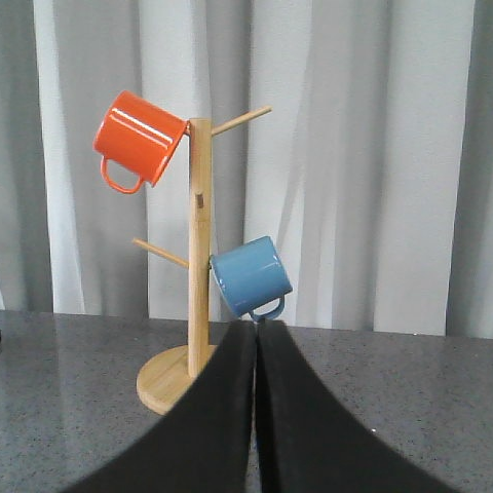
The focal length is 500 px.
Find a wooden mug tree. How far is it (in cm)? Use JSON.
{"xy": [168, 374], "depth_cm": 56.5}
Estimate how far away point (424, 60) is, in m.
0.588
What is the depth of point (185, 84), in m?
0.592
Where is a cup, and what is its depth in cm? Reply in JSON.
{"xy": [139, 136], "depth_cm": 45.7}
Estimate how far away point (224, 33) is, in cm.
61.1
